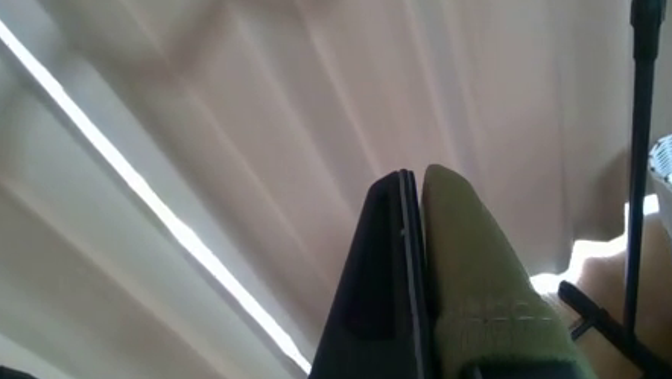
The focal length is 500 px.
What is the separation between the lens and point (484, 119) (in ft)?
2.632

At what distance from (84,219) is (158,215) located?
3.33 inches

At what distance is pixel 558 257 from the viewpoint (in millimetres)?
1117

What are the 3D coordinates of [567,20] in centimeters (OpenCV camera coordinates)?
(36.5, -26.7, 76.0)

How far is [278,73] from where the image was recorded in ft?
1.869

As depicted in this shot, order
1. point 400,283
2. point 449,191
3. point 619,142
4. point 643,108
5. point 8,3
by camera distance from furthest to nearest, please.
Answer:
point 619,142 > point 643,108 > point 8,3 > point 449,191 > point 400,283

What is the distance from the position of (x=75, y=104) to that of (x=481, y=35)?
0.526m

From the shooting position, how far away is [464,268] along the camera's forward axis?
9.0cm

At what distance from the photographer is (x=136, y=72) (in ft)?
1.774

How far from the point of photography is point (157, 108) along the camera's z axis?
56.5 centimetres

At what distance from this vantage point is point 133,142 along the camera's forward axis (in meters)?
0.508

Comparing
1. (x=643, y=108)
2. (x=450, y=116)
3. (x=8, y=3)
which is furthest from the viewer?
(x=450, y=116)

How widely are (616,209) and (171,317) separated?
98.7 centimetres

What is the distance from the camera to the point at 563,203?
3.316 ft

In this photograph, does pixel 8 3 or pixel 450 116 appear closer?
pixel 8 3

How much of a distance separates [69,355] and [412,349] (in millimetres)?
686

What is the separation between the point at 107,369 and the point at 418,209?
695 mm

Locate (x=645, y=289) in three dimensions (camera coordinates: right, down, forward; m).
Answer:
(0.704, 0.228, 1.059)

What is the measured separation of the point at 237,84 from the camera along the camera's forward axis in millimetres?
580

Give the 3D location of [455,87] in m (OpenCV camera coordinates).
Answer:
(0.178, -0.152, 0.730)

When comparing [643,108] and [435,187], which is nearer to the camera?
[435,187]

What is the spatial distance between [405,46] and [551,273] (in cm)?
76.8
